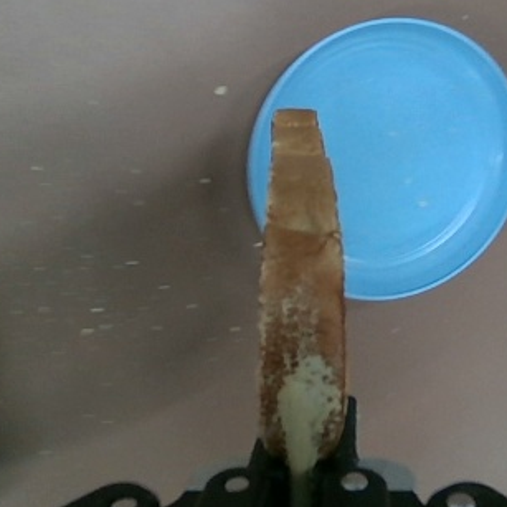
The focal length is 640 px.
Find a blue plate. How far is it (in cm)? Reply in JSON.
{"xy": [420, 116], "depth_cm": 45.6}
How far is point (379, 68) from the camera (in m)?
0.437
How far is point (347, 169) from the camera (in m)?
0.453
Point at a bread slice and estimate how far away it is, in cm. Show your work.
Location: (303, 265)
Opposite edges: (261, 291), (342, 291)
Apparent span = 342 − 261 = 81 px
Real span ≈ 1.6 cm
Depth = focal length × real span / apparent span = 640 × 1.6 / 81 = 12.6 cm
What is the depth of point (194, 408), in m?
0.476
